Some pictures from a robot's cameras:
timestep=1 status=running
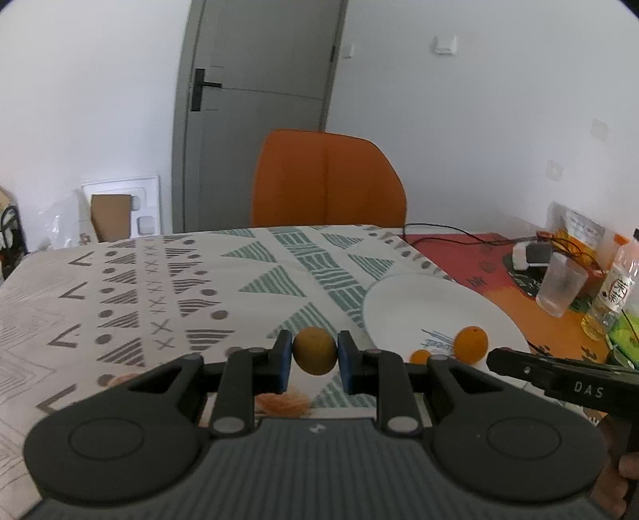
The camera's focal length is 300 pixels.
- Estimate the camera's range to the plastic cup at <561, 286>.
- 40.1 cm
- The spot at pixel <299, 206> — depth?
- 76.0 cm
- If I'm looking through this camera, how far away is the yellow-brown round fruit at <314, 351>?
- 13.2 cm
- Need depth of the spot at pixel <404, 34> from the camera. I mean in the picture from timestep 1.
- 99.0 cm
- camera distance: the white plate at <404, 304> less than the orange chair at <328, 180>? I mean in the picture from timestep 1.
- yes
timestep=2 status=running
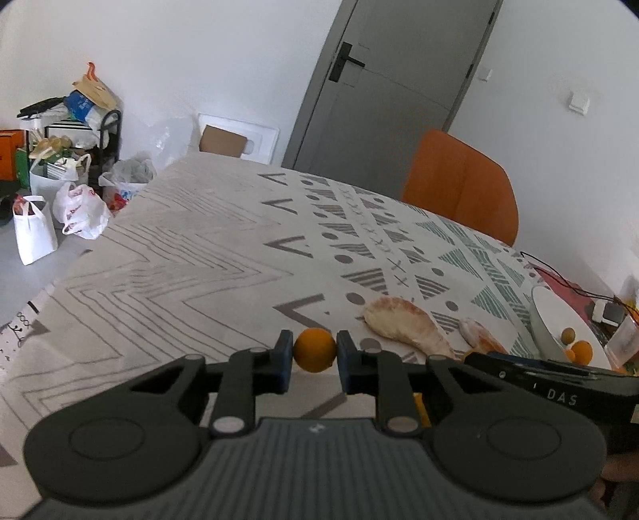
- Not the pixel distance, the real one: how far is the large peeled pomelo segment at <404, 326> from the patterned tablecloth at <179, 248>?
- 19.4 cm
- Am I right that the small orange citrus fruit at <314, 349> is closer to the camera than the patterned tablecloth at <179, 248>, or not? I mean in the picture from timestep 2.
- yes
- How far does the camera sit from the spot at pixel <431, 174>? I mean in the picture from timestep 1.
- 105.6 cm
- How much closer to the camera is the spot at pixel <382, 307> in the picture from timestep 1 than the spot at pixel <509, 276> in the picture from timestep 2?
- 12.2 cm
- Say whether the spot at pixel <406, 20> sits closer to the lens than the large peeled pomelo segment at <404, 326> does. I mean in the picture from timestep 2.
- no
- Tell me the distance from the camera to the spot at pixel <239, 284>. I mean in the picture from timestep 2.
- 21.8 cm
